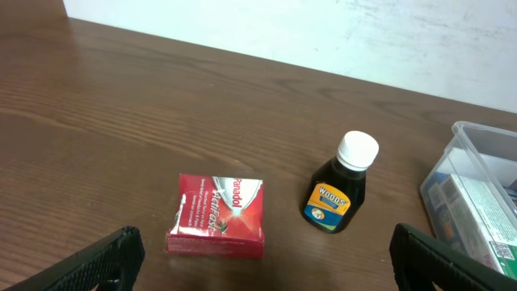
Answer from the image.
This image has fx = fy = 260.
* **the white cap at (358, 149) depth along approach from the jaw tips:** 4.7 inches
* **the white cap at (358, 149) L/R of the gripper:** right
* **fingertip closer (the container at (469, 185) or the small dark brown bottle at (334, 199)):** the small dark brown bottle
* **fingertips to the red box at (218, 221) along approach axis:** 4.3 inches
* **gripper lateral delta to the red box at (218, 221):** left by 1.4 inches
